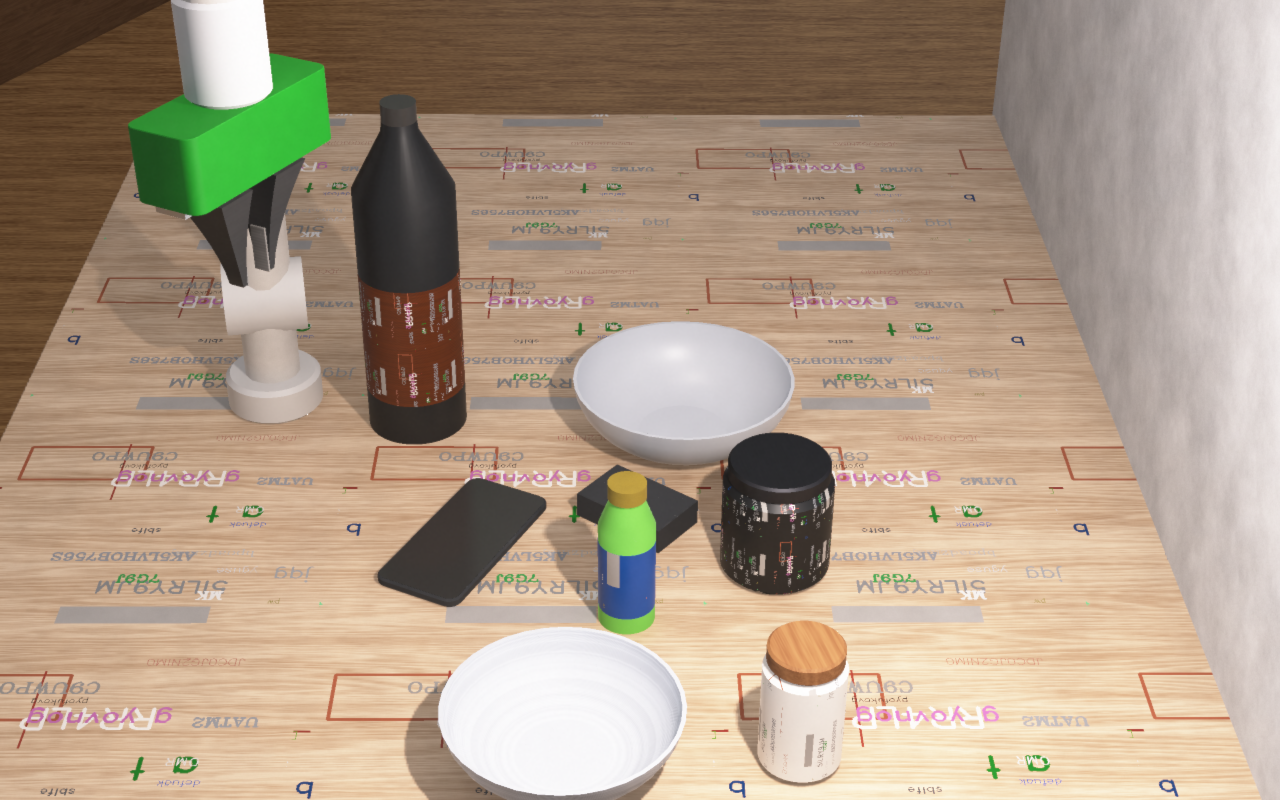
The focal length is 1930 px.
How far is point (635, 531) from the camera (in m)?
1.452
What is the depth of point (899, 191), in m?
2.144
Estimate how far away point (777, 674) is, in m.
1.320
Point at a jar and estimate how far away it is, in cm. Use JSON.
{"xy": [777, 513], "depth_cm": 149.4}
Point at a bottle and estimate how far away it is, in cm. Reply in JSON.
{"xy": [626, 556], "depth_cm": 146.0}
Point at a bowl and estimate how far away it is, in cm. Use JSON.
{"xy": [682, 390], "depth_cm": 178.2}
